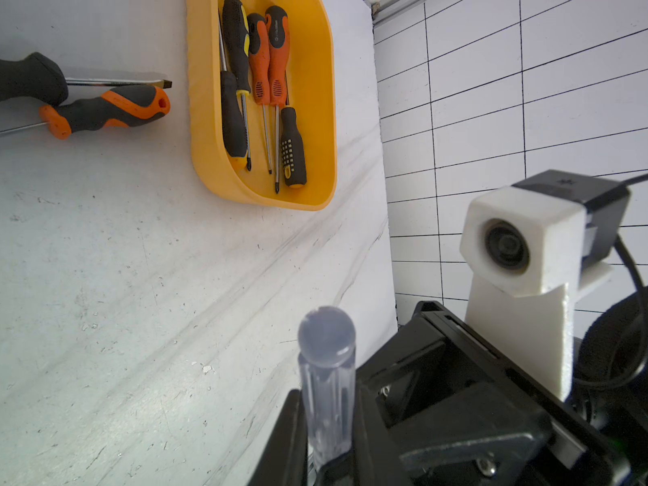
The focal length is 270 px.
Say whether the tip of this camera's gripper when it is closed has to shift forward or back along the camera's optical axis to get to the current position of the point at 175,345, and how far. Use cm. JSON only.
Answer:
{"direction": "forward", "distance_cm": 14.8}

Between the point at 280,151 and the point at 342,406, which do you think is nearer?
the point at 342,406

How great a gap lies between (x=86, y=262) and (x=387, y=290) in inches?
21.32

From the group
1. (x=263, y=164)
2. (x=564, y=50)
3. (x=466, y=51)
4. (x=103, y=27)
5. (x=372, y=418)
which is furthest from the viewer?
(x=466, y=51)

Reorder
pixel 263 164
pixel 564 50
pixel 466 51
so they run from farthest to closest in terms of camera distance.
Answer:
pixel 466 51 → pixel 564 50 → pixel 263 164

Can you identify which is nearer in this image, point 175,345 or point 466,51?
point 175,345

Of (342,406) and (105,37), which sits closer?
(342,406)

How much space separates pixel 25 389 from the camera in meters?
0.17

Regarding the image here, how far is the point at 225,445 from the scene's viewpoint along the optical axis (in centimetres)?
28.1

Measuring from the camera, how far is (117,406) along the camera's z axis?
20.7 cm

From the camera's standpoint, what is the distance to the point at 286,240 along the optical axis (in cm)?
36.2

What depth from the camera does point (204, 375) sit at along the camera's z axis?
0.26 meters

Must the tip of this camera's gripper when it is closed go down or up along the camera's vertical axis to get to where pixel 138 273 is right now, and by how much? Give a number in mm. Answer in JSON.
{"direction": "up", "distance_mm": 28}

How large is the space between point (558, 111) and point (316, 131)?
1.492ft

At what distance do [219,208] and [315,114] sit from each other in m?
0.17

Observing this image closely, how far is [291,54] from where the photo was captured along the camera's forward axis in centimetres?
34.8

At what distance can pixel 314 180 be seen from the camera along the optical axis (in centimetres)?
34.3

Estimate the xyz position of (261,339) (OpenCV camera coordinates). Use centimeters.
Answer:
(-7.4, 10.7, 32.2)

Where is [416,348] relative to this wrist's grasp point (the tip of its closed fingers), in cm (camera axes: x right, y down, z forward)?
(4.4, -0.4, 3.5)

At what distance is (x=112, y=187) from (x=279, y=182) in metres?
0.17

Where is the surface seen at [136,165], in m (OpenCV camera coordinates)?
(-0.152, -0.058, 0.220)

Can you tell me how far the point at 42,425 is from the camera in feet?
0.57

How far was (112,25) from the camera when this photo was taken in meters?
0.21

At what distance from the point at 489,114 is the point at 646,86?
20.9 cm

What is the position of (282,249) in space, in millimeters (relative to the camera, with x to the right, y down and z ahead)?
(-53, 8, 354)

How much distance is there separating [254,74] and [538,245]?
313mm

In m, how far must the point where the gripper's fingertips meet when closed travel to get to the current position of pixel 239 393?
0.24
